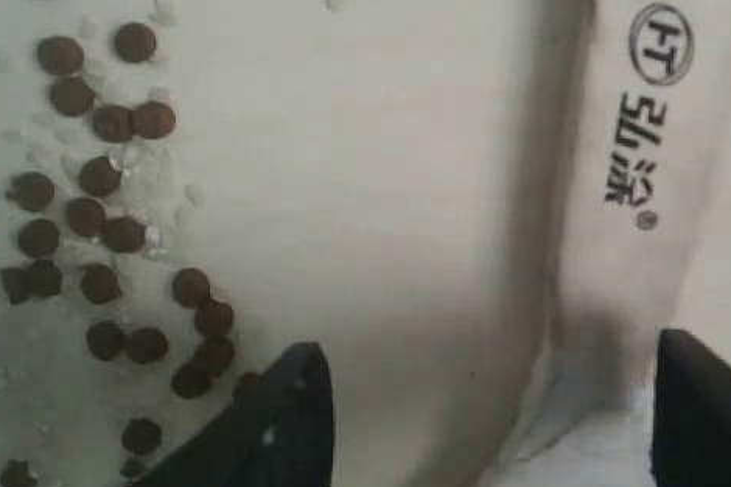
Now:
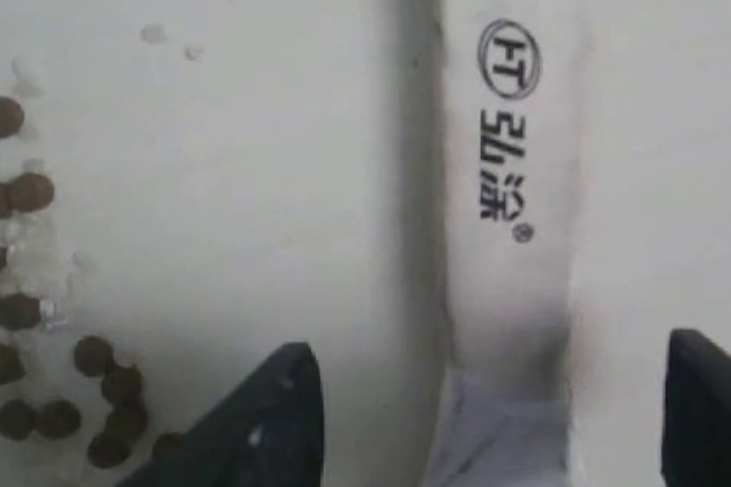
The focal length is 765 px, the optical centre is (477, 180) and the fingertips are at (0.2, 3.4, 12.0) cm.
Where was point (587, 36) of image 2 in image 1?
out of view
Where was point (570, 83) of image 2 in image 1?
[719, 74]
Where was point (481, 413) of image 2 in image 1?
[573, 393]
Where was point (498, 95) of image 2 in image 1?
[643, 79]
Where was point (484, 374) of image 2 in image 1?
[582, 355]
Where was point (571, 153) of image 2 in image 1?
[709, 145]
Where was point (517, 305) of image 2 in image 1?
[628, 291]
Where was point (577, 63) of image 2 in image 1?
[730, 55]
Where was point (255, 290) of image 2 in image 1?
[359, 242]
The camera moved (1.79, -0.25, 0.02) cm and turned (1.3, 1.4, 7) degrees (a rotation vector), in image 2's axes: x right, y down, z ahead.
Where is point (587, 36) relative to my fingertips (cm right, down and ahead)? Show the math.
Same point in image 1: out of view, so can't triangulate
Depth by eye ≈ 12.0 cm
Right of the camera = (x − centre x) × depth ÷ focal length = (587 − 477) × 12.0 ÷ 765 = 1.7 cm
Down from the camera = (y − centre y) × depth ÷ focal length = (36 − 180) × 12.0 ÷ 765 = -2.3 cm
Offset = (right, down, depth) − fingertips = (1.7, -2.3, 12.0) − (0.2, 3.4, 12.0) = (1.5, -5.7, 0.0) cm
Between the fingers? no
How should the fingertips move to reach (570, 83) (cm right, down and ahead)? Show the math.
Same point in image 1: (719, 74)
Lens distortion: small
Without the rotation = (719, 74) rotated by (-1.3, -1.4, -7) degrees = (684, 65)
Disparity in x = 684 − 570 = 114 px
Pixels from centre = 684 − 477 = 207 px
Depth = (focal length × move right − pixels from centre × move ahead) ÷ disparity = (765 × 1.79 − 207 × 0.02) ÷ 114 = (1369.35 − 4.14) ÷ 114 = 1365.21 ÷ 114 = 12.0 cm
Right of the camera = (x − centre x) × depth ÷ focal length = (570 − 477) × 12.0 ÷ 765 = 1.5 cm
Down from the camera = (y − centre y) × depth ÷ focal length = (83 − 180) × 12.0 ÷ 765 = -1.5 cm
Offset = (right, down, depth) − fingertips = (1.5, -1.5, 12.0) − (0.2, 3.4, 12.0) = (1.3, -4.9, 0.0) cm
Between the fingers? no
